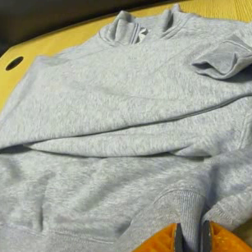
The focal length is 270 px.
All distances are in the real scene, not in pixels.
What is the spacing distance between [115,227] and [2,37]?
26.65 inches

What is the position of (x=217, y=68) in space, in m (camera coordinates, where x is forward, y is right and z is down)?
(0.229, 0.084, -0.061)

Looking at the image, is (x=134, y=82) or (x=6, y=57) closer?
(x=134, y=82)

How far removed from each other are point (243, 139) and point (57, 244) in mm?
189

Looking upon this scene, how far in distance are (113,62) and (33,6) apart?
385 mm

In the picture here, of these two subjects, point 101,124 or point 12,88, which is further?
point 12,88

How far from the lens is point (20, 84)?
36.6cm

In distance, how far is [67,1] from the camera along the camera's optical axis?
537 millimetres

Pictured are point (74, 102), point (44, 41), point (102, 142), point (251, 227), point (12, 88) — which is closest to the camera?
point (251, 227)

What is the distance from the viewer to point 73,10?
21.84 inches

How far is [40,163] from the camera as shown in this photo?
285 millimetres

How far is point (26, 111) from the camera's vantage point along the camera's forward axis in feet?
1.017

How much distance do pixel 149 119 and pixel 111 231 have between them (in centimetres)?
11.7

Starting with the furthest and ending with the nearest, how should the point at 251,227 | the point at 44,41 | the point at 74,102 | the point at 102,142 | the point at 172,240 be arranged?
1. the point at 44,41
2. the point at 74,102
3. the point at 102,142
4. the point at 251,227
5. the point at 172,240

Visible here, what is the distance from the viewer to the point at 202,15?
410mm

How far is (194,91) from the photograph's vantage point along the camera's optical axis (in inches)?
9.35

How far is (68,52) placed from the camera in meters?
0.474

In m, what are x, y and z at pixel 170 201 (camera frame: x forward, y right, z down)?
(0.153, 0.025, 0.052)

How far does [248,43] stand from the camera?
0.929ft

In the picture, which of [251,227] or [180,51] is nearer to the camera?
[251,227]

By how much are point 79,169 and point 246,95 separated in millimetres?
176

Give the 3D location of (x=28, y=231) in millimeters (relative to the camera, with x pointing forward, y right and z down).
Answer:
(231, -103, 116)

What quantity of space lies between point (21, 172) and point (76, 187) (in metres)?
0.089
